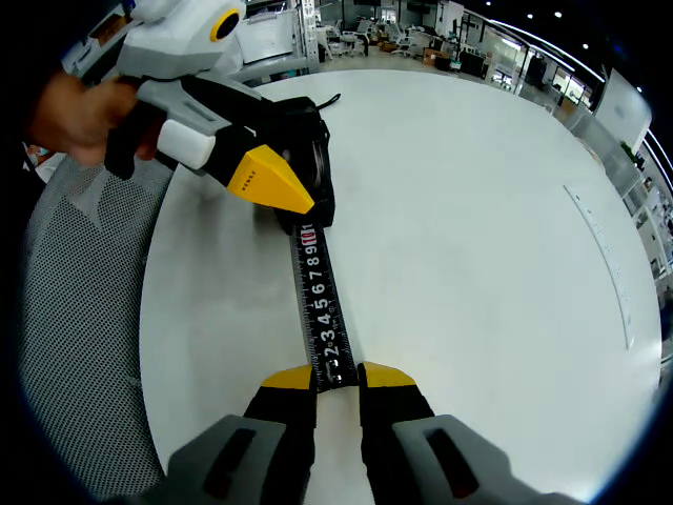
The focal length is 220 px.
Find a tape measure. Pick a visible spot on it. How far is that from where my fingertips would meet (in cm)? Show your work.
Where the fingertips would meet: at (347, 361), depth ≈ 12.5 cm
Tape measure: at (328, 344), depth ≈ 11.7 cm
Ahead = object depth − fingertip depth = 11.7 − 12.5 = -0.8 cm
Right of the fingertips ≈ -1.1 cm
Down from the fingertips ≈ -1.5 cm
Total distance = √(ahead² + right² + down²) = √((-0.8)² + (-1.1)² + (-1.5)²) = 2.0 cm
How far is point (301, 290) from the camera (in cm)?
13.3
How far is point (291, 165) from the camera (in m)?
0.127
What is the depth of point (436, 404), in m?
0.111
